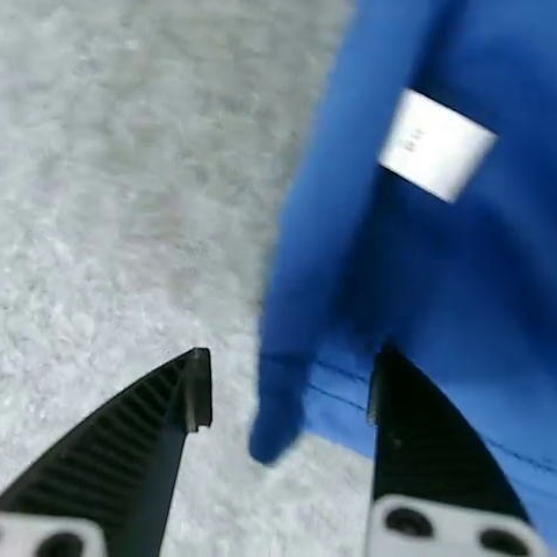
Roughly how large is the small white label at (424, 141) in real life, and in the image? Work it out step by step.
Actual size: about 1.9 cm
Endpoints: (392, 123), (474, 170)
Size in pixels = sqrt((474 - 392)^2 + (170 - 123)^2) = 95 px
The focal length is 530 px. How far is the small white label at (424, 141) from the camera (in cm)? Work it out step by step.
Distance = focal length * actual size / size in pixels = 530 * 1.9 / 95 = 10.6 cm
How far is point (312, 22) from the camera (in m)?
0.112
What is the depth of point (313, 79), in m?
0.115
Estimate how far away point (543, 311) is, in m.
0.110
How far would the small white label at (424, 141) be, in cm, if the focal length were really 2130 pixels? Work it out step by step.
Distance = focal length * actual size / size in pixels = 2130 * 1.9 / 95 = 42.6 cm
